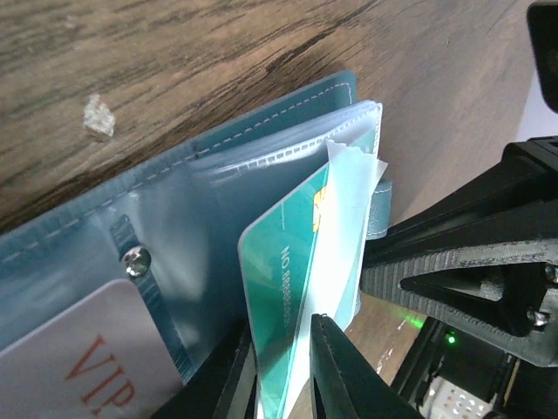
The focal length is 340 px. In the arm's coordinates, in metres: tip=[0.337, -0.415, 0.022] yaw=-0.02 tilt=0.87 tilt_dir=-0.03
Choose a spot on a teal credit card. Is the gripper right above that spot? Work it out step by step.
Teal credit card: at (279, 279)
Going straight down, the gripper lands at: (284, 337)
Offset right in the picture ~ -0.006 m
Offset up in the picture ~ 0.025 m
Picture right, in the arm's axes = (cos(yaw), sin(yaw)) = (cos(-0.02), sin(-0.02)) = (1.000, -0.020)
Picture up, in the arm's axes = (-sin(yaw), cos(yaw)) = (0.020, 1.000)
Move = offset right * picture right + offset up * picture up = -0.006 * (1.000, -0.020) + 0.025 * (0.020, 1.000) = (-0.005, 0.025) m
New position = tip + move = (0.337, -0.415) + (-0.005, 0.025) = (0.332, -0.390) m
Distance to move = sqrt((-0.005)**2 + 0.025**2) = 0.025 m
Lined up (within 0.02 m)? 0.025 >= 0.02, so no
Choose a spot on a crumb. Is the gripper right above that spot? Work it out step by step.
Crumb: at (98, 115)
Going straight down, the gripper lands at: (284, 337)
Offset right in the picture ~ -0.031 m
Offset up in the picture ~ 0.063 m
Picture right, in the arm's axes = (cos(yaw), sin(yaw)) = (cos(-0.02), sin(-0.02)) = (1.000, -0.020)
Picture up, in the arm's axes = (-sin(yaw), cos(yaw)) = (0.020, 1.000)
Move = offset right * picture right + offset up * picture up = -0.031 * (1.000, -0.020) + 0.063 * (0.020, 1.000) = (-0.030, 0.064) m
New position = tip + move = (0.337, -0.415) + (-0.030, 0.064) = (0.307, -0.351) m
Distance to move = sqrt((-0.030)**2 + 0.064**2) = 0.071 m
Lined up (within 0.02 m)? 0.071 >= 0.02, so no
